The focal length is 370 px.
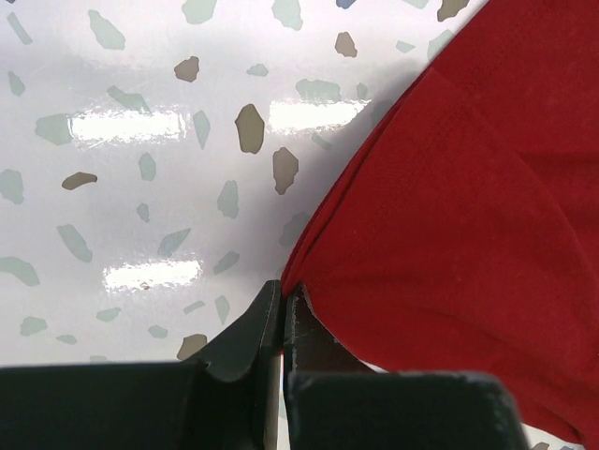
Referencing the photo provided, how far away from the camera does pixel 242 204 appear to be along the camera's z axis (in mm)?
167

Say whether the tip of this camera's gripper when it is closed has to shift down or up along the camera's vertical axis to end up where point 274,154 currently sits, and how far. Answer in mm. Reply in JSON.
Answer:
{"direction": "up", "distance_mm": 57}

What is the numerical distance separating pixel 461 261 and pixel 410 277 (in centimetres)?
2.8

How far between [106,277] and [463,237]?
170 millimetres

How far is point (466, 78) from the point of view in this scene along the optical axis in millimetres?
164

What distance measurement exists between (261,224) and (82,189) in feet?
0.25

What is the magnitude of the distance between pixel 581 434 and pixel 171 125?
29.8 centimetres

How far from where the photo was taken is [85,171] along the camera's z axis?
151 millimetres

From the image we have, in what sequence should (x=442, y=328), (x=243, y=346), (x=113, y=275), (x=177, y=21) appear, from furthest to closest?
(x=442, y=328) → (x=113, y=275) → (x=177, y=21) → (x=243, y=346)

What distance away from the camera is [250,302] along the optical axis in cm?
18.2

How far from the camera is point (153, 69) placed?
0.475 ft

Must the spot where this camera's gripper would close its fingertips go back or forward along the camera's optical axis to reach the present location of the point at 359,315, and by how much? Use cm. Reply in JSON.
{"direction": "forward", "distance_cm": 2.8}

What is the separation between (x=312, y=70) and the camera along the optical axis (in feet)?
0.51

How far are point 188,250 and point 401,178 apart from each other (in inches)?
4.07

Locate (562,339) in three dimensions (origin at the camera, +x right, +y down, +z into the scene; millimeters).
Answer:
(141, 61, 198)

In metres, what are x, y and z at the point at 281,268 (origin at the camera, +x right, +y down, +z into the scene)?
(-0.012, 0.020, 0.180)

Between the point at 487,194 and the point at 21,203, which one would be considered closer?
the point at 21,203

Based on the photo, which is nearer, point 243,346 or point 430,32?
point 243,346

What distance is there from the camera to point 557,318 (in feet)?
0.64

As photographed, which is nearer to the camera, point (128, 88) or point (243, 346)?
point (243, 346)

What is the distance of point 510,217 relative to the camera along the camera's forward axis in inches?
7.00

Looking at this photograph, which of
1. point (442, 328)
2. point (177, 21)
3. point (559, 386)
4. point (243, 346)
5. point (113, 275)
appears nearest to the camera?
point (243, 346)

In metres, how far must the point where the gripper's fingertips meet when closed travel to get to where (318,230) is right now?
0.03

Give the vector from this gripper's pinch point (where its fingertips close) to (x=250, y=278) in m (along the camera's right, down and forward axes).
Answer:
(-0.019, 0.000, 0.030)

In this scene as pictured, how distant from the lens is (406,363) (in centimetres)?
18.9

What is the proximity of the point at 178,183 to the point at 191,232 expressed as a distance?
23 millimetres

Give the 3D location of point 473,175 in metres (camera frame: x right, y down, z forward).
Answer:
(0.079, -0.025, 0.171)
